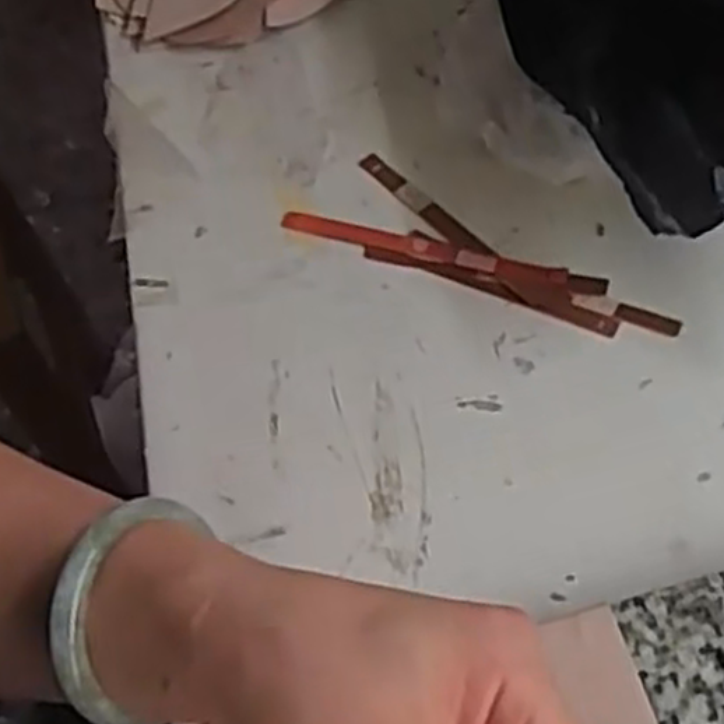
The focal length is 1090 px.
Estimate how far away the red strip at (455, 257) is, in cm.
53.5
